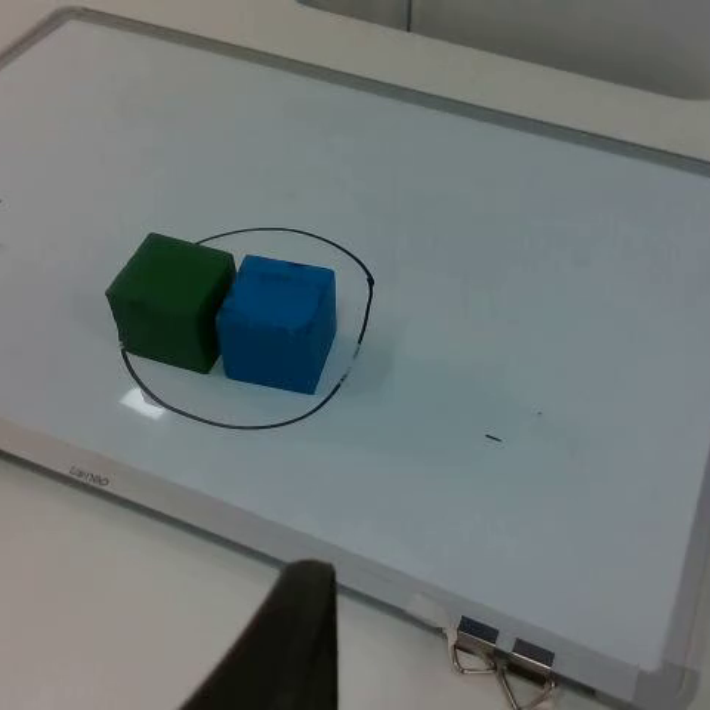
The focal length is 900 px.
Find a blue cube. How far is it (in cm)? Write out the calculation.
Pixel: (277, 321)
Edges: (266, 385), (287, 262)
Size in the image = sqrt((287 - 266)^2 + (385 - 262)^2) = 125 px
Real size ≈ 6.7 cm
Distance from the camera = focal length * real size / size in the image = 900 * 6.7 / 125 = 48.2 cm
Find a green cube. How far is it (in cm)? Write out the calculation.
Pixel: (164, 296)
Edges: (152, 358), (183, 241)
Size in the image = sqrt((183 - 152)^2 + (358 - 241)^2) = 121 px
Real size ≈ 6.6 cm
Distance from the camera = focal length * real size / size in the image = 900 * 6.6 / 121 = 49.1 cm
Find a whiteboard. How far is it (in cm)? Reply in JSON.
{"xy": [511, 462], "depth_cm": 46.4}
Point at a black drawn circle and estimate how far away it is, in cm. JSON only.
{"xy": [250, 230], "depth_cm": 57.9}
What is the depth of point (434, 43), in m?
0.742
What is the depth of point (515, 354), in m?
0.512
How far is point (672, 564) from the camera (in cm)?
42.9
